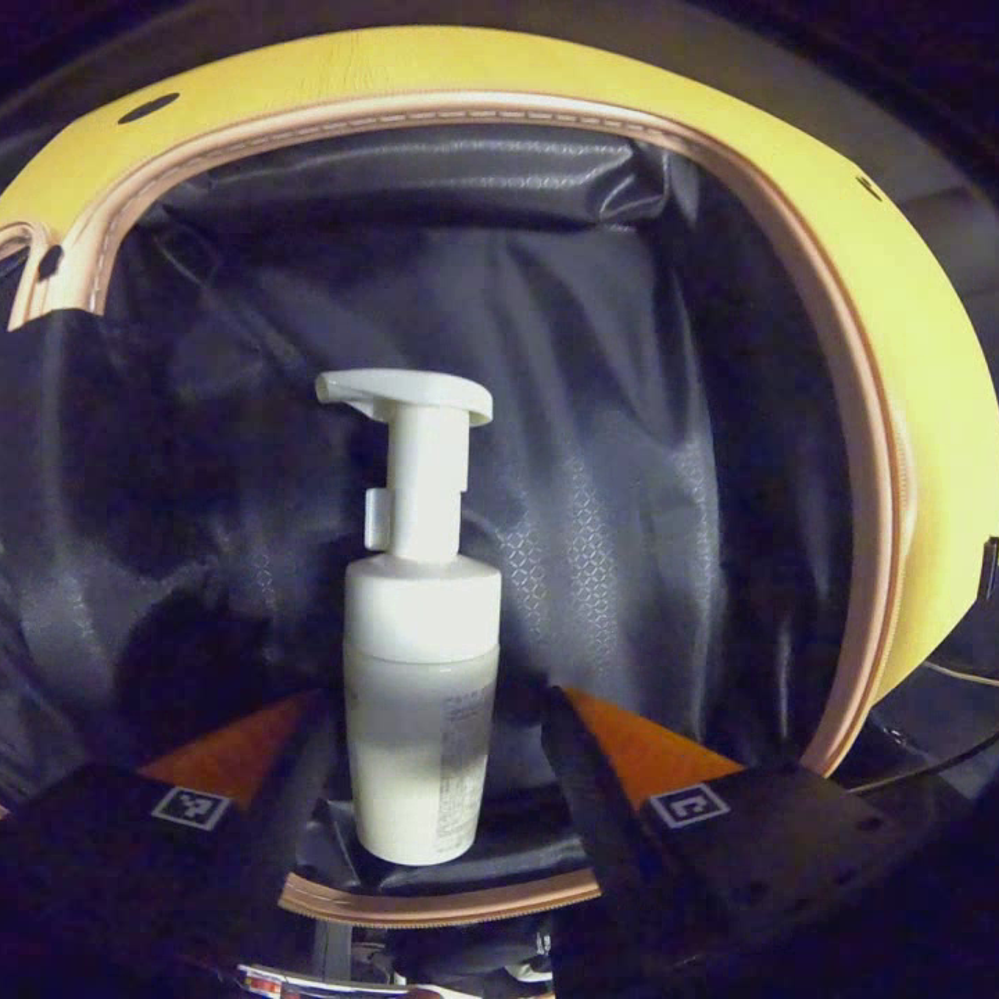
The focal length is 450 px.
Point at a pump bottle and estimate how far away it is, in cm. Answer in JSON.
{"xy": [421, 654], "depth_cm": 10.1}
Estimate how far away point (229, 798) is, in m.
0.066
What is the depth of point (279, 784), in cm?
7.6
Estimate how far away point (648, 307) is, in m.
0.148
